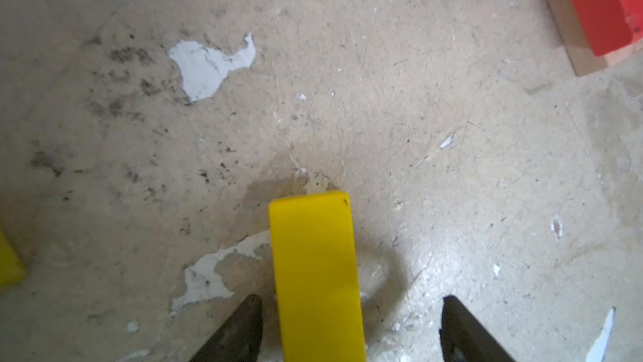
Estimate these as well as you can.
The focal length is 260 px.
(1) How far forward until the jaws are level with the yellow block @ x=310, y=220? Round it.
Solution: 1 centimetre.
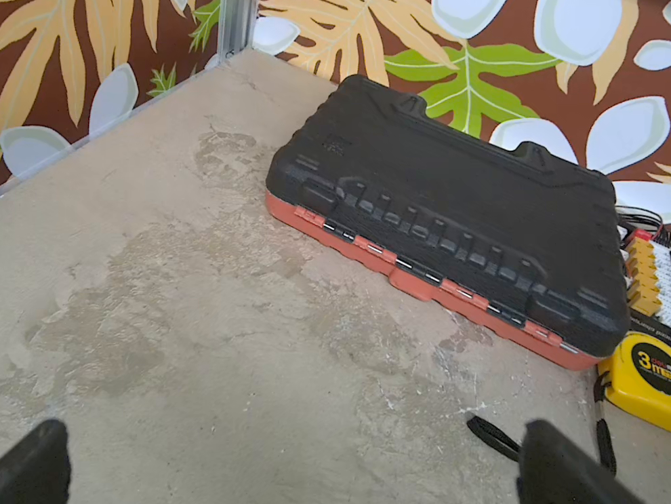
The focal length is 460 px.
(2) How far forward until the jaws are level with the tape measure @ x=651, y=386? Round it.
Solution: 15 centimetres.
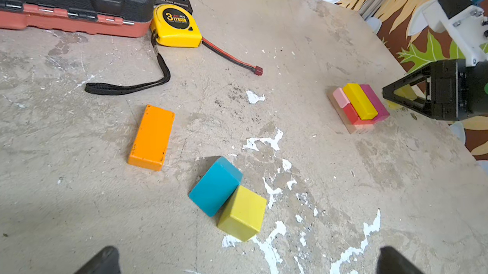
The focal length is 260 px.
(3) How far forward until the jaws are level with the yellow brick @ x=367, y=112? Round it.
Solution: 29 centimetres.
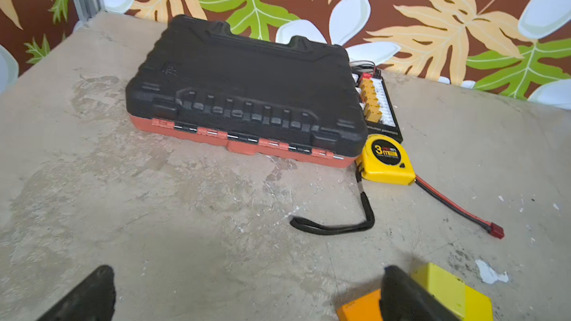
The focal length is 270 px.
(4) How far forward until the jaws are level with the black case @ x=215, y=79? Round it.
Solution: 24 centimetres.
